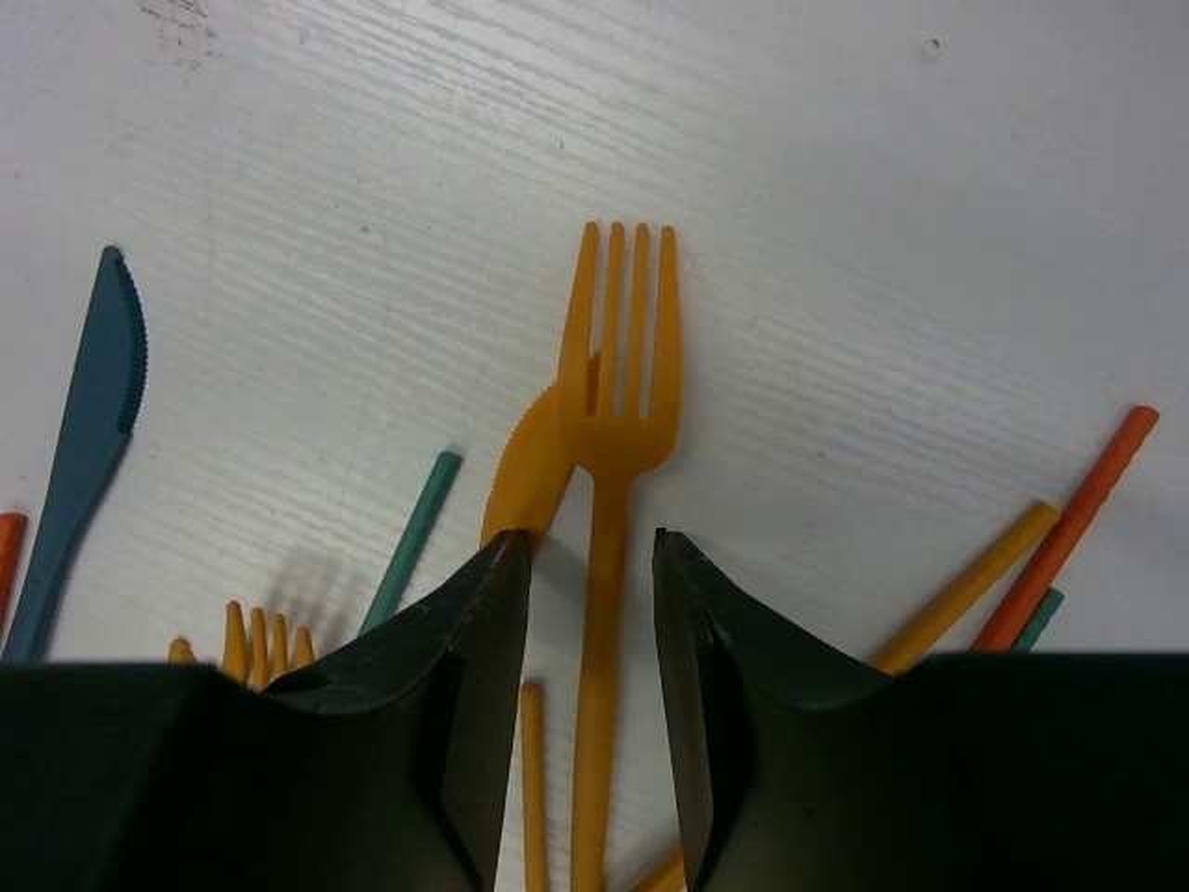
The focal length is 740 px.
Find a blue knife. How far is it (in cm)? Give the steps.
Pixel: (104, 394)
Endpoints: (56, 453), (115, 468)
Apparent span = sqrt((115 - 56)^2 + (468 - 453)^2) = 61 px
Actual span ≈ 1.3 cm
Depth = focal length * actual span / apparent span = 740 * 1.3 / 61 = 15.8 cm
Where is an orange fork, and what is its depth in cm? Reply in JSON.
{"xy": [604, 441], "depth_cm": 14.5}
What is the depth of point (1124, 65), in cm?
12.9
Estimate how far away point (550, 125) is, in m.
0.135
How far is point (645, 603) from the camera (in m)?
0.155
